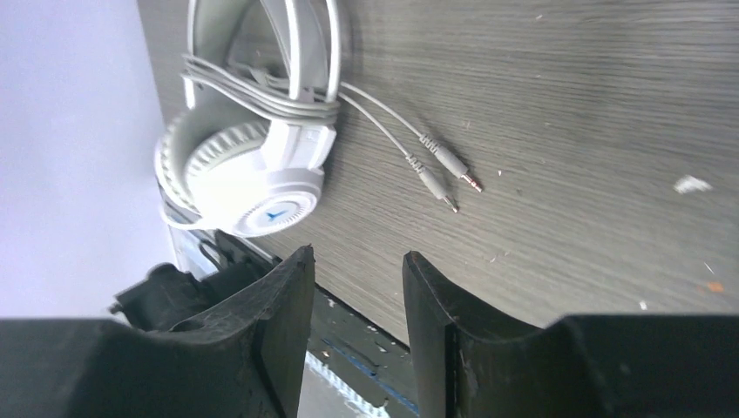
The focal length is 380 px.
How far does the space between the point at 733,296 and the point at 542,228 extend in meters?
0.080

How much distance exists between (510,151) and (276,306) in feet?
0.529

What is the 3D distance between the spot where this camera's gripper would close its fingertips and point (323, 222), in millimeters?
202

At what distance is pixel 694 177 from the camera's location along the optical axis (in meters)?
0.153

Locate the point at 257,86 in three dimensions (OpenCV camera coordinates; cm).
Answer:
(-7.0, -8.3, 24.4)

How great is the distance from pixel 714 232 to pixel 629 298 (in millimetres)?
48

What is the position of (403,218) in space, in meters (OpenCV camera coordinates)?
(0.028, 0.003, 0.275)

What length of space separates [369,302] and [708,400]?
0.316 metres

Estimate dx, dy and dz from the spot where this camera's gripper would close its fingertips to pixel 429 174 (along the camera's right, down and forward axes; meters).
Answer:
(0.044, -0.043, 0.092)

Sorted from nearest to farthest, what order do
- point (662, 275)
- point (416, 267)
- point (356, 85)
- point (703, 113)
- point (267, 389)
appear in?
point (267, 389), point (416, 267), point (703, 113), point (662, 275), point (356, 85)

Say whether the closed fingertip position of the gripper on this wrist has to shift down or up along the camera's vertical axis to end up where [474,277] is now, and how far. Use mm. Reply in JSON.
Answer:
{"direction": "down", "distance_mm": 24}

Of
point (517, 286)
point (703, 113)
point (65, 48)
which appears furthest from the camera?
point (65, 48)

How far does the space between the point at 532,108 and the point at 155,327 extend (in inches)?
14.74

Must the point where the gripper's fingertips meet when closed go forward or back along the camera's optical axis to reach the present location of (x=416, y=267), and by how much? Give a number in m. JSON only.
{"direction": "back", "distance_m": 0.030}

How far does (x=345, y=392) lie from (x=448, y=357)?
0.398m

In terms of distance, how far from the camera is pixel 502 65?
191mm

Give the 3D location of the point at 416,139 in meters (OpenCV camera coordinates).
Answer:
(0.033, -0.048, 0.244)

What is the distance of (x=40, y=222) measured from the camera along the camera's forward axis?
548 mm

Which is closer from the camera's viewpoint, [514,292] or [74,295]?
[514,292]

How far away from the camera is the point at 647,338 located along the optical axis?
0.111ft

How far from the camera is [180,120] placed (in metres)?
0.303

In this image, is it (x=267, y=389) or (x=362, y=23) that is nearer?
(x=267, y=389)

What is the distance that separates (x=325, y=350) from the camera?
1.372ft

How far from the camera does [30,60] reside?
0.483 meters

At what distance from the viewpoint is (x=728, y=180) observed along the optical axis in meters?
0.146

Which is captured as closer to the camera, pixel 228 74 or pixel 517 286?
pixel 517 286

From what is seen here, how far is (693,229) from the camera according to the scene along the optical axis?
0.158m
